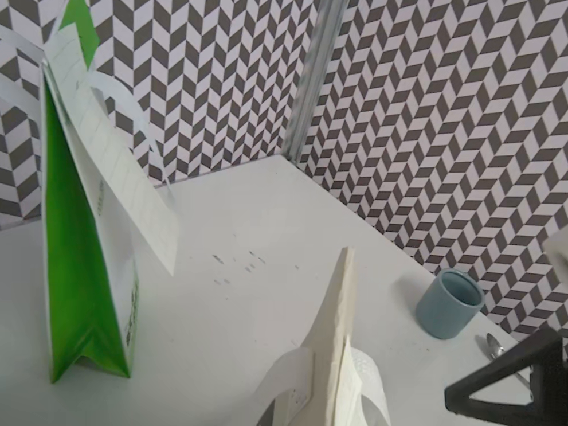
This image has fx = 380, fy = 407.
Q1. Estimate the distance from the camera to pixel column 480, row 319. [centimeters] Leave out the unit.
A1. 60.4

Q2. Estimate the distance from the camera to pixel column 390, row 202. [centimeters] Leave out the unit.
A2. 74.7

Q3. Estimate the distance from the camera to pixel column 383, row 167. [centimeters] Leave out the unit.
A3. 74.0

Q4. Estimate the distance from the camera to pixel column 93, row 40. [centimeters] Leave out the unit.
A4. 30.6

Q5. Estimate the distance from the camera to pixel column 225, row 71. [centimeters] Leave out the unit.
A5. 62.8

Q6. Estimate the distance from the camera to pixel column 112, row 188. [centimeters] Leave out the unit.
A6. 26.0

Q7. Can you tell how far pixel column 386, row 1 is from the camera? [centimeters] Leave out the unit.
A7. 66.9

